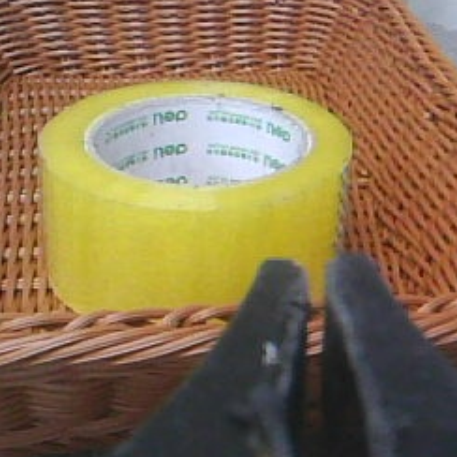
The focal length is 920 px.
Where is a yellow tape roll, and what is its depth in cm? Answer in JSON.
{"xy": [139, 235], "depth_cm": 28.9}
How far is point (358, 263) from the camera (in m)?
0.111
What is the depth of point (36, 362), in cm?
21.8
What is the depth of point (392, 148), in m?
0.405
